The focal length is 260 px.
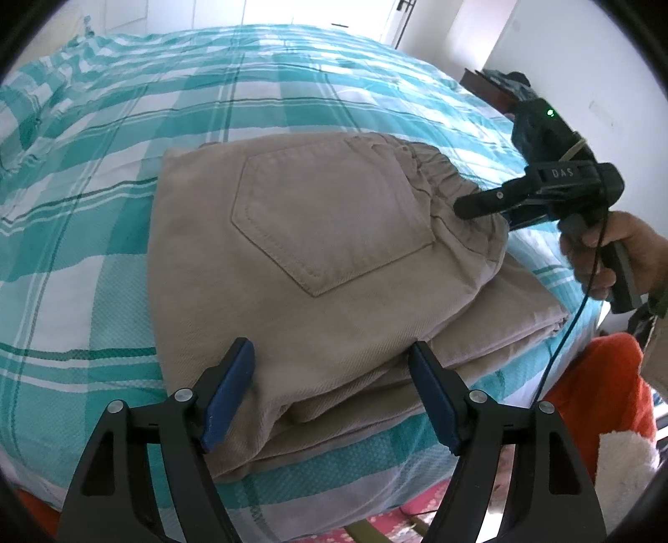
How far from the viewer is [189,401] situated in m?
0.07

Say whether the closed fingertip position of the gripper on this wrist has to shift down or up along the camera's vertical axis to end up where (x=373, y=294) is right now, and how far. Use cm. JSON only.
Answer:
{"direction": "up", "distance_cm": 2.5}

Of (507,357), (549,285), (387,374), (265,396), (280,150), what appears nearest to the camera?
(265,396)

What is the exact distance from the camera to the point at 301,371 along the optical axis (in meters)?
0.10

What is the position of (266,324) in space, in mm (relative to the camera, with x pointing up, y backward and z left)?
(-23, -119, 31)

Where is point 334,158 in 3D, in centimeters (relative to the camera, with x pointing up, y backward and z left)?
(9.2, -18.5, -0.3)

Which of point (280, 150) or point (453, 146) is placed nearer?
point (280, 150)

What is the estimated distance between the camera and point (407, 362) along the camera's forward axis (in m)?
0.12

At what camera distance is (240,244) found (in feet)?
0.44

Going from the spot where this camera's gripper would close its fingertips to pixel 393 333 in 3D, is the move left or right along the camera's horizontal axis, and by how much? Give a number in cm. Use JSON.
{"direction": "right", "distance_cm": 3.0}

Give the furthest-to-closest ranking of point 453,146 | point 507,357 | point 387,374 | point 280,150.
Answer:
point 453,146 > point 280,150 > point 507,357 > point 387,374

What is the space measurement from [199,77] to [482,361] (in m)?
0.58

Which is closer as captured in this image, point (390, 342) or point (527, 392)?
point (390, 342)

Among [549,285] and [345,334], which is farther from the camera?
[549,285]

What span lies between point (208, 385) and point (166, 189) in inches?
5.96

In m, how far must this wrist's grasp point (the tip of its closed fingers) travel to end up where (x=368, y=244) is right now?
0.06

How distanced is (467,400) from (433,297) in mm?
76

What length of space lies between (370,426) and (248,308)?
84 millimetres

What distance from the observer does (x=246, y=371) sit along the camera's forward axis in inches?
3.74

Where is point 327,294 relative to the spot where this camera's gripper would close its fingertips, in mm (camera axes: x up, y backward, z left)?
(25, -2, 2)

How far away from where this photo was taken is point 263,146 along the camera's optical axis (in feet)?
0.58

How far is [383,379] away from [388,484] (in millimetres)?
67

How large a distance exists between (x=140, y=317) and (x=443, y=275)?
191mm

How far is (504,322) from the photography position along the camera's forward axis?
0.462ft

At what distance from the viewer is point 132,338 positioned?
11.6 centimetres

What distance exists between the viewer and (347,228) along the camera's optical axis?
15.4 cm

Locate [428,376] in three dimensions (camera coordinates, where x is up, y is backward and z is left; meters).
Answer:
(-0.038, -0.087, -0.037)
